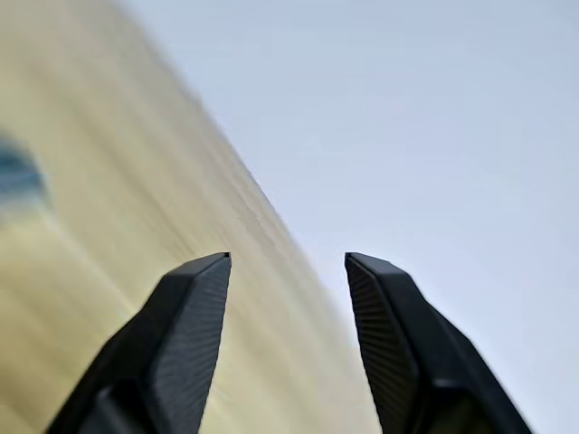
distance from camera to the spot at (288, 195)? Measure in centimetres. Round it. The camera is 61 centimetres from the spot at (288, 195).
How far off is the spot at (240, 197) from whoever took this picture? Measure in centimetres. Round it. Depth: 57 centimetres.
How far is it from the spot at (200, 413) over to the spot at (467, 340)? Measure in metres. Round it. I'd say 0.07 metres.
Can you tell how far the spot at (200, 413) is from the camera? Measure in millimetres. That's 73 millimetres.
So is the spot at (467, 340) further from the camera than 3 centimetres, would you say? yes
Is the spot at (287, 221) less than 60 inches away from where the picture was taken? yes
